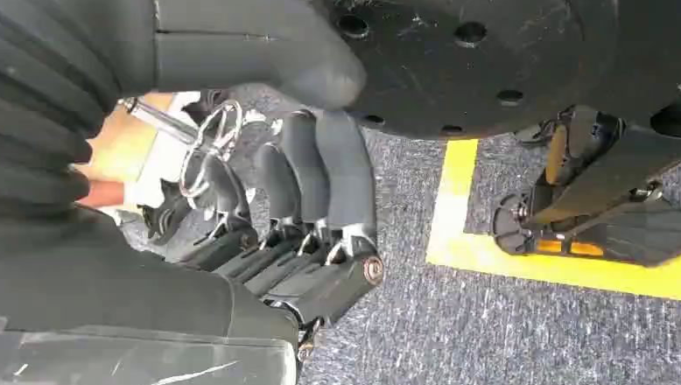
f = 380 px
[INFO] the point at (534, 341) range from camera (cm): 53
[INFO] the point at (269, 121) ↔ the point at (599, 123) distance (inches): 38
